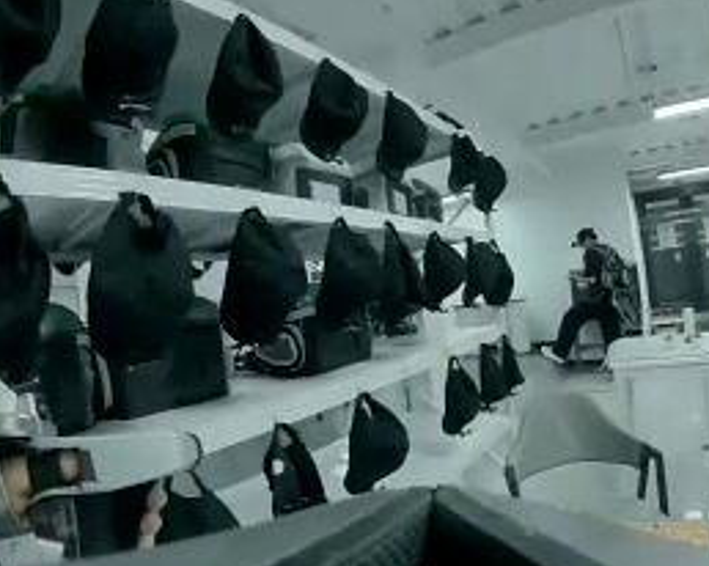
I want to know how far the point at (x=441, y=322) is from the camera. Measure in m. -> 1.969
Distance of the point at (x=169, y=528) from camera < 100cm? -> Yes
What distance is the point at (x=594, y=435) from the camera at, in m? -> 1.230
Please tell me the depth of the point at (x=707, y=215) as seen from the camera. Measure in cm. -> 385.8
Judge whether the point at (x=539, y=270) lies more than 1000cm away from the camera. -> No
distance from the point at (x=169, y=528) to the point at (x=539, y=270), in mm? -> 4794
